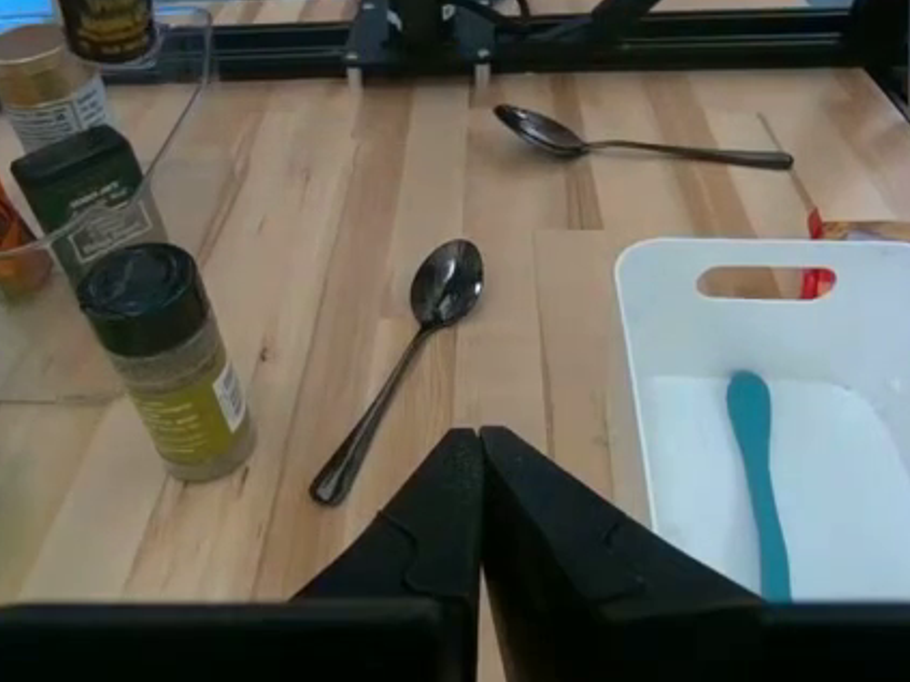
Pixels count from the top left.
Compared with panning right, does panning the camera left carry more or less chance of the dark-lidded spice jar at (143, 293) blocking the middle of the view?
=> More.
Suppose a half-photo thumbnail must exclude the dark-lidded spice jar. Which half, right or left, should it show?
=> Right.
